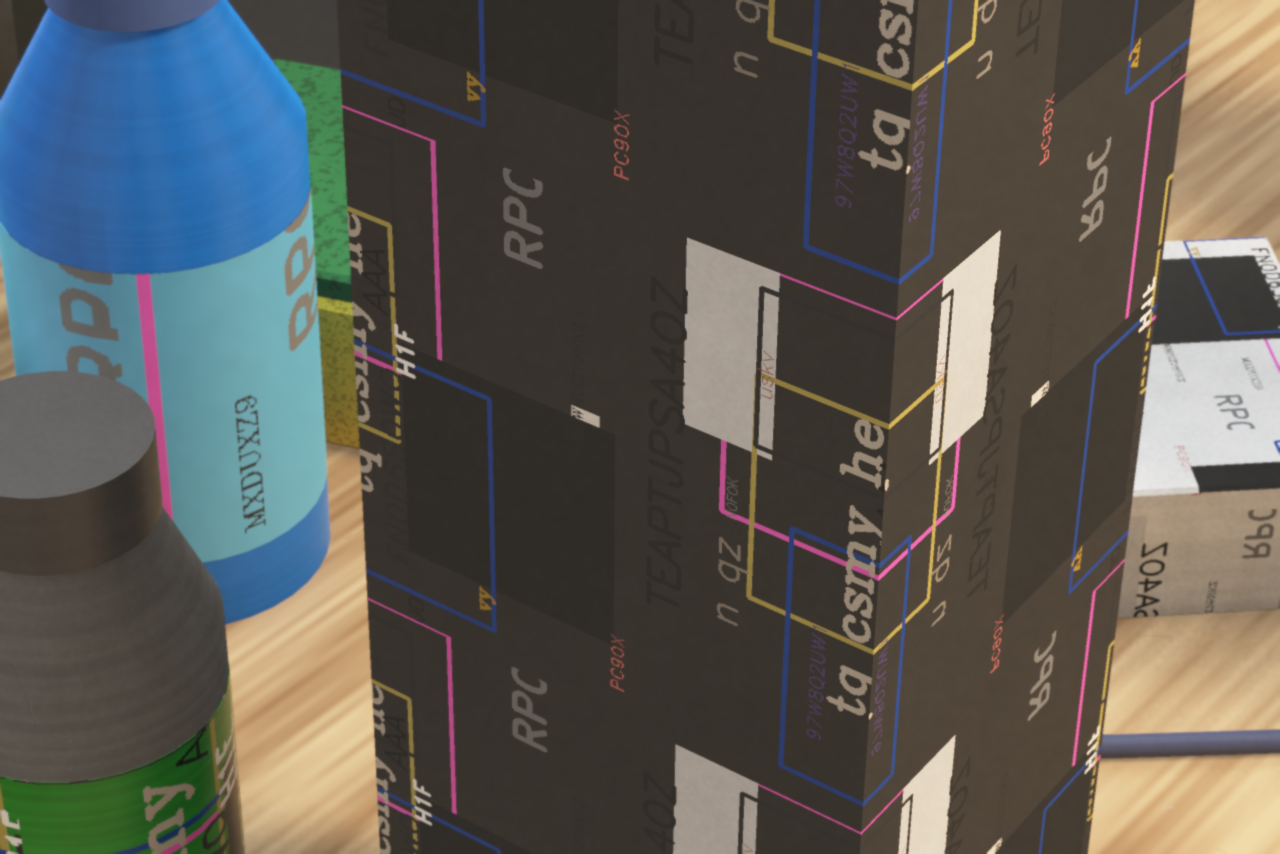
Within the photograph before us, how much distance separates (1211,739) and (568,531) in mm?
194

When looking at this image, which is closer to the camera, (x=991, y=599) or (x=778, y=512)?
(x=778, y=512)

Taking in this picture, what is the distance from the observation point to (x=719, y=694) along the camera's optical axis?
38.5cm

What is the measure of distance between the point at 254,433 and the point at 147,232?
0.05 m

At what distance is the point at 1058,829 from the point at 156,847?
0.13 metres

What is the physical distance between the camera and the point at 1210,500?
1.841 feet

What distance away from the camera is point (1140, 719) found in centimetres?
55.3

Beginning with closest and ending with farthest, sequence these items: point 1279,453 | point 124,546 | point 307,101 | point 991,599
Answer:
point 991,599, point 124,546, point 1279,453, point 307,101

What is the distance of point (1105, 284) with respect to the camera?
1.263 feet

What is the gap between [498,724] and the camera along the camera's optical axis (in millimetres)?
414

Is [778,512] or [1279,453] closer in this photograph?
[778,512]

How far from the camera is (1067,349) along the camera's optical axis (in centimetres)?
38.2

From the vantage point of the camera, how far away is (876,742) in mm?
375

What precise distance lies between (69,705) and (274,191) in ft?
0.41

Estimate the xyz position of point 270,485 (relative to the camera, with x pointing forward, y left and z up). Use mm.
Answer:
(561, 65, -10)

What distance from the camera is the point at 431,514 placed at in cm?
40.1

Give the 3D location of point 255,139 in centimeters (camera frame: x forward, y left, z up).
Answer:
(52.7, 6.4, 4.8)

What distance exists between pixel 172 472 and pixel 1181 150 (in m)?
0.27

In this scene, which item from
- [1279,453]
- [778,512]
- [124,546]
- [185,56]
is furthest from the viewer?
[1279,453]

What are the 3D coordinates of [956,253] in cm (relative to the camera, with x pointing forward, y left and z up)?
(34.5, -3.4, 1.9)

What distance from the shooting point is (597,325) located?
36.6 centimetres

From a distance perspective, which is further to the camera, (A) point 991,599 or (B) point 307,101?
(B) point 307,101

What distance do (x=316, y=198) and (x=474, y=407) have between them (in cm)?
23.6
